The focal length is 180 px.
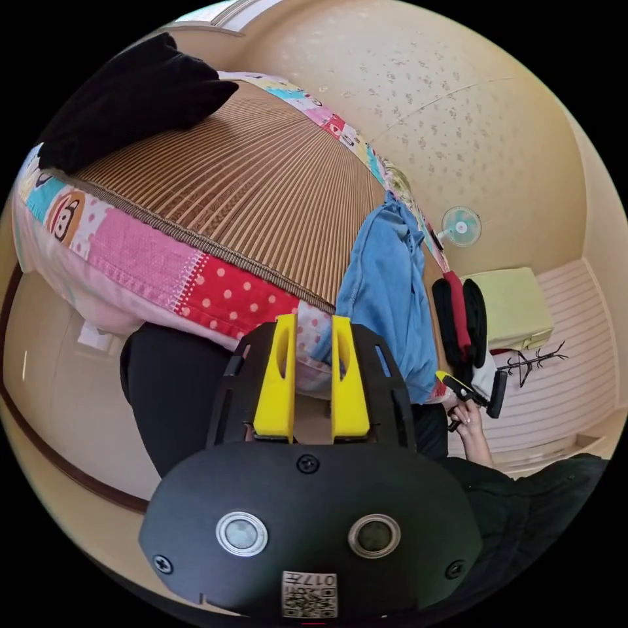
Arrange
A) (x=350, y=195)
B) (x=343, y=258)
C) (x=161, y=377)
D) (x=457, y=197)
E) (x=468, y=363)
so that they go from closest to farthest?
1. (x=161, y=377)
2. (x=343, y=258)
3. (x=350, y=195)
4. (x=468, y=363)
5. (x=457, y=197)

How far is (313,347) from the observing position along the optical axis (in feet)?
0.759

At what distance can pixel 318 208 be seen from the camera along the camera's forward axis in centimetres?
31.5

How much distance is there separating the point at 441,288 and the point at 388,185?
72.7cm

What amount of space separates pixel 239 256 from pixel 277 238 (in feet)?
0.214

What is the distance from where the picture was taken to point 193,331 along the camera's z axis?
16.7 cm

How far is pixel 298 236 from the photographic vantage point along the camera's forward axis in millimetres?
258

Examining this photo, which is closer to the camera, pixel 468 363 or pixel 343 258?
pixel 343 258

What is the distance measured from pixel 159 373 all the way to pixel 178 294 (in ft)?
0.268

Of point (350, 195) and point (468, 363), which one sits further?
point (468, 363)

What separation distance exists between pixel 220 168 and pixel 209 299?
209 millimetres

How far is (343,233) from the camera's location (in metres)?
0.344

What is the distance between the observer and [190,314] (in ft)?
0.527

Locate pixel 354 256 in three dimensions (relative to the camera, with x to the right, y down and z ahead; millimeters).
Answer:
(68, -115, 314)

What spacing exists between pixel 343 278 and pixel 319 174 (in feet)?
0.964

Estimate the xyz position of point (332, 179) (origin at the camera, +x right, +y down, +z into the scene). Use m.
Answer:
(0.043, -0.370, 0.399)

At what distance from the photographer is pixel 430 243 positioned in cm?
115.1

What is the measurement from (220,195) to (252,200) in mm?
48

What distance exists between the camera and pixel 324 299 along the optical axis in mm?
253

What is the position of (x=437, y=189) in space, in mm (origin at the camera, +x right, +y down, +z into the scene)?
(1105, -1196, 1198)

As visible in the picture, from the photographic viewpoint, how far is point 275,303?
206 mm

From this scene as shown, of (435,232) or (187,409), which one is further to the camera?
(435,232)

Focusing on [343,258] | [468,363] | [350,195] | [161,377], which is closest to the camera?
[161,377]
